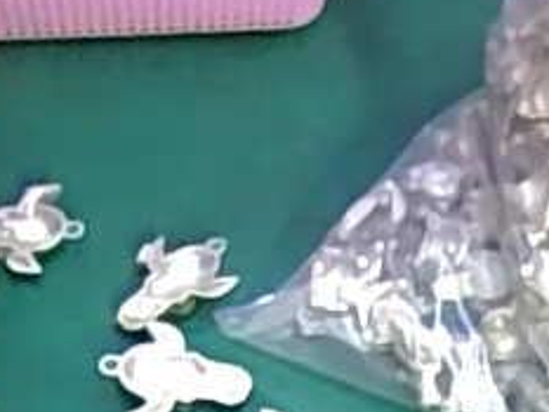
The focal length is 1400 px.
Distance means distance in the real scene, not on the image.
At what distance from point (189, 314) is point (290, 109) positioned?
0.324 feet

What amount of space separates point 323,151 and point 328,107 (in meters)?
0.02

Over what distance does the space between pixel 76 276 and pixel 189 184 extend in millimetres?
48

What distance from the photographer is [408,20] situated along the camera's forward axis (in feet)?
1.62

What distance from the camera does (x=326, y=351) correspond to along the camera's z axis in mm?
370

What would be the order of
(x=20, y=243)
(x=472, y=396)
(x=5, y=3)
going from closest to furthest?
(x=472, y=396)
(x=20, y=243)
(x=5, y=3)

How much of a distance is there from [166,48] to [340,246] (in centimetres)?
11.7

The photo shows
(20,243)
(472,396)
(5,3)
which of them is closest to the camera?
(472,396)

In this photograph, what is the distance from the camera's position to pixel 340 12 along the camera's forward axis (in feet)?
1.58

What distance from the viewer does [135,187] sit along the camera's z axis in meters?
0.41

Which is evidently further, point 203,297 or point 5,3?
point 5,3

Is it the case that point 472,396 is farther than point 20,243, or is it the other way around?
point 20,243

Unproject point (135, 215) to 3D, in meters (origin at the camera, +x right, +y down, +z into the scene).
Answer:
(-0.039, 0.003, 0.406)

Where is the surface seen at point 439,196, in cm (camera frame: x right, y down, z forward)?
(4.5, -0.3, 38.4)

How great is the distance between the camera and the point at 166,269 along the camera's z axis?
38.5 centimetres

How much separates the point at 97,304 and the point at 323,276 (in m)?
0.06

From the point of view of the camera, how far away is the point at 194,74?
463mm

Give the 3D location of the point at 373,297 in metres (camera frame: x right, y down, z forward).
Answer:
(0.026, 0.024, 0.369)

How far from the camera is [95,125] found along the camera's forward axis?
43.4cm

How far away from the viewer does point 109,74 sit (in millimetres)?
458

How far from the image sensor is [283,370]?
36.9 centimetres

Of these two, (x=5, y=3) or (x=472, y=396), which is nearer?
(x=472, y=396)

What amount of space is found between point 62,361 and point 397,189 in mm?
101
